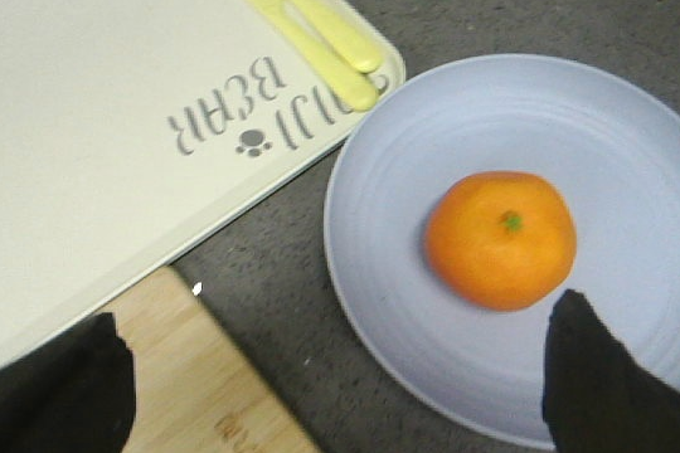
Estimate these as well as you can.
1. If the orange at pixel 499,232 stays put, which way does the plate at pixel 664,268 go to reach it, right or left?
Left
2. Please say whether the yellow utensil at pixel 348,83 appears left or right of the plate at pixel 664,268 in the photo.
Left
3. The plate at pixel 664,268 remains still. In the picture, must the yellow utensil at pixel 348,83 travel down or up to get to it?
Down
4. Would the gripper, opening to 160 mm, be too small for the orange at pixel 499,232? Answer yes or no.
No
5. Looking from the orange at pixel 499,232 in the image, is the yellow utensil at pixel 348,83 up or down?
Up
